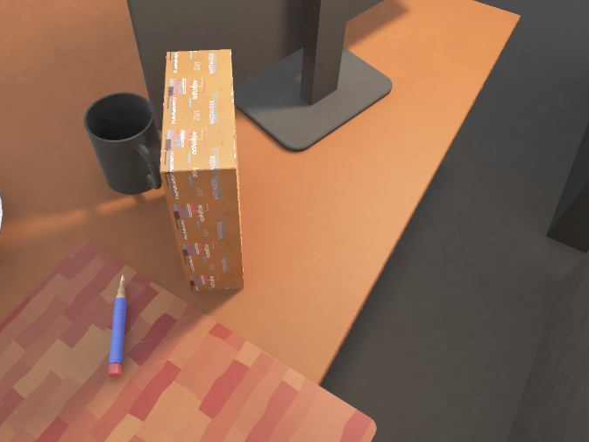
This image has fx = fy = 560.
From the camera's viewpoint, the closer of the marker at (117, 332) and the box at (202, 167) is the box.
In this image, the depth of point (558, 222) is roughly 147.8 centimetres.
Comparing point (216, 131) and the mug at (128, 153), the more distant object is the mug at (128, 153).
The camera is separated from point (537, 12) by 210.9 centimetres.
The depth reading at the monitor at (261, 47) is 71.2 centimetres.
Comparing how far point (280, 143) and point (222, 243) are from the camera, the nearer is point (222, 243).
